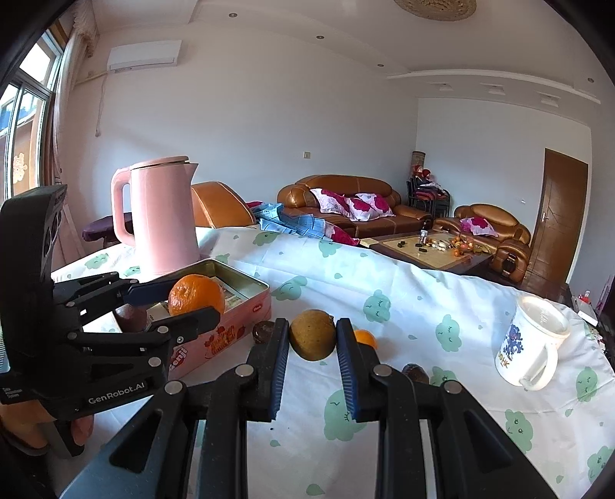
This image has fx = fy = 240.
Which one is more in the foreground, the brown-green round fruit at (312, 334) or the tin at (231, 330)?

Pretty sure it's the brown-green round fruit.

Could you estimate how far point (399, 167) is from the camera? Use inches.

Its depth is about 151.2 in.

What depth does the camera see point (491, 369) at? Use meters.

Depth: 0.226 m.

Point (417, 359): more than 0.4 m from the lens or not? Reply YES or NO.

NO

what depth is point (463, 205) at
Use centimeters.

Point (463, 205) sits about 326.0 cm away.

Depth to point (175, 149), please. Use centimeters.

That's 192.1 cm.

